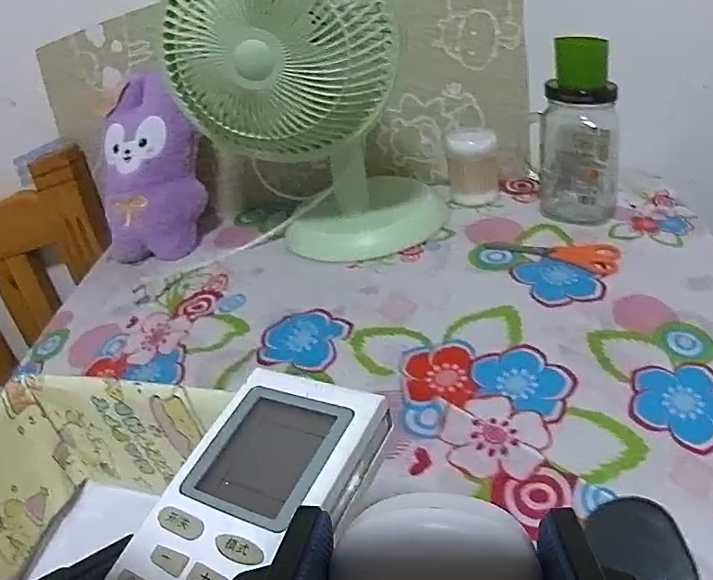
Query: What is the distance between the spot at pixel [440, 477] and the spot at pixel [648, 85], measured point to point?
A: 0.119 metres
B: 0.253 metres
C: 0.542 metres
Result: C
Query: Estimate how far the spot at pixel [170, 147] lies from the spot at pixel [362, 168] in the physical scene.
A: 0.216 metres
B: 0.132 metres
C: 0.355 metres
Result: A
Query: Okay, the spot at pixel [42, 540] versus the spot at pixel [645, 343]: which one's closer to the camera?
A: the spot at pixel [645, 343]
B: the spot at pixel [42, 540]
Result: B
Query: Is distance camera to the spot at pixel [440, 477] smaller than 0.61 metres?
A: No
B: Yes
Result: B
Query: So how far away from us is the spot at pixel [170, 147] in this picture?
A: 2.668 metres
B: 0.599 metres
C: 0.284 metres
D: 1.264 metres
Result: B
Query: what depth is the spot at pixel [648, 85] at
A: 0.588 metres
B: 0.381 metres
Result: A
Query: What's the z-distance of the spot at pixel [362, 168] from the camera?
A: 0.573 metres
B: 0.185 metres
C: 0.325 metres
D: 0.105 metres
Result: A
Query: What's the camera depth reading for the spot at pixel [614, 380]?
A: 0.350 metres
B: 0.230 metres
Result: A
